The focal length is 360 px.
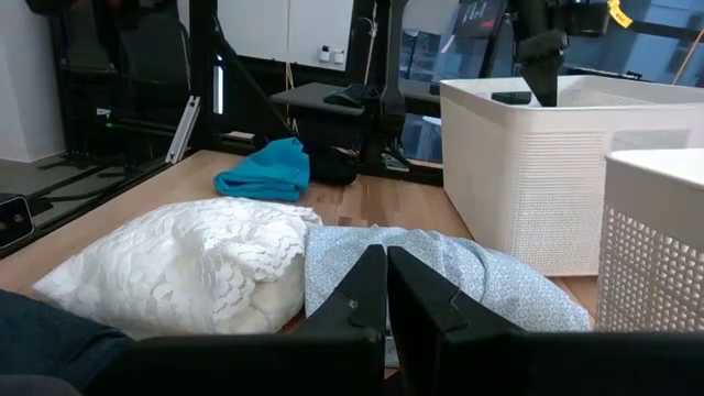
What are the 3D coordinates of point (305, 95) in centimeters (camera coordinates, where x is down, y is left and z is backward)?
(-20.4, 10.2, -69.7)

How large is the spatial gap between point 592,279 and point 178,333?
0.494 m

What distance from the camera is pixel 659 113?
36.1 cm

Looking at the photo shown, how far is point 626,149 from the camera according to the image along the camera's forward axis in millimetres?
381

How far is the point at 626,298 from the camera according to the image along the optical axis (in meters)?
0.207

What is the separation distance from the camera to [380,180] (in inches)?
29.80

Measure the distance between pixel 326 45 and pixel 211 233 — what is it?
12.457 ft

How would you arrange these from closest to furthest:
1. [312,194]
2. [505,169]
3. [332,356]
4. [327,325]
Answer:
[332,356]
[327,325]
[505,169]
[312,194]

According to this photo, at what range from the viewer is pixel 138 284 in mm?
275

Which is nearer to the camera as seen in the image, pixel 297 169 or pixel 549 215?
pixel 549 215

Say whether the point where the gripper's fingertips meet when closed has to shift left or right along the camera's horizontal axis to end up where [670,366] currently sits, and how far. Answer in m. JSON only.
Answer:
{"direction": "right", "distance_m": 0.022}

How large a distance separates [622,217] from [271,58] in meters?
4.070

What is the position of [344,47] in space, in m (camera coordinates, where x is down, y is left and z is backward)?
(-1.584, 0.136, -3.723)

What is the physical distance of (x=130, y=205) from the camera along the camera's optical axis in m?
0.503

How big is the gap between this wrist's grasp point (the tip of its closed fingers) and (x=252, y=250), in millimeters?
210

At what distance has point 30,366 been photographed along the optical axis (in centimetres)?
22.2

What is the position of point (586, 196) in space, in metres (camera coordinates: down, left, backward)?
(-0.004, -0.262, -0.407)

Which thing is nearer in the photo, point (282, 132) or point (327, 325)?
point (327, 325)

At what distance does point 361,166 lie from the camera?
2.536ft

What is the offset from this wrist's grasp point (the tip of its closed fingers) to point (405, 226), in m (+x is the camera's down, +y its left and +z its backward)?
(0.023, -0.065, -0.462)

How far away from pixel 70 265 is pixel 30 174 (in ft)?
10.367

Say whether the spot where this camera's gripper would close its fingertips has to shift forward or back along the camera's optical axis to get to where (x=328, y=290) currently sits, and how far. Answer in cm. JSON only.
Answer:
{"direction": "forward", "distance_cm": 19.1}

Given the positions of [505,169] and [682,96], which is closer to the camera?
[505,169]

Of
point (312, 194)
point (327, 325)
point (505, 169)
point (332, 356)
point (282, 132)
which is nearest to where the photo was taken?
point (332, 356)

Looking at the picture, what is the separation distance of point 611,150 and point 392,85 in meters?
0.418

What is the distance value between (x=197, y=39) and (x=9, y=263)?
1.670 feet

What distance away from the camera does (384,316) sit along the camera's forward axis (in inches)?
2.58
